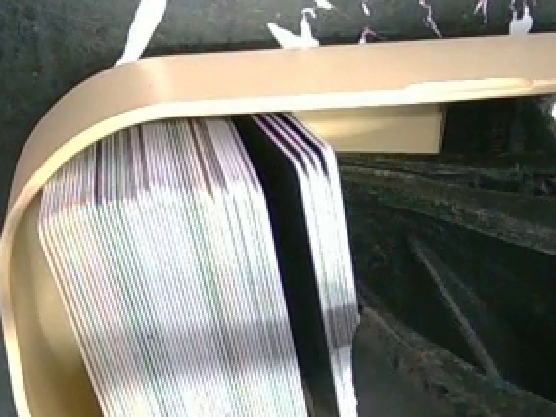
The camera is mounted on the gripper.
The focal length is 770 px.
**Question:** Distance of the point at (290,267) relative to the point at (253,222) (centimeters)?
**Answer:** ~1.8 centimetres.

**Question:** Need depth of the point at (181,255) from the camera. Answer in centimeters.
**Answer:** ~13.6 centimetres.

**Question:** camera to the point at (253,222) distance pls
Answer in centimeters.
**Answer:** ~13.7 centimetres.

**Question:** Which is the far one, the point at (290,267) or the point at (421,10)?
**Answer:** The point at (421,10).

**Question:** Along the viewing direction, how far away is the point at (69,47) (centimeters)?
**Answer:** ~17.3 centimetres.

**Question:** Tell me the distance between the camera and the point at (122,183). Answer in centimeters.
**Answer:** ~13.5 centimetres.

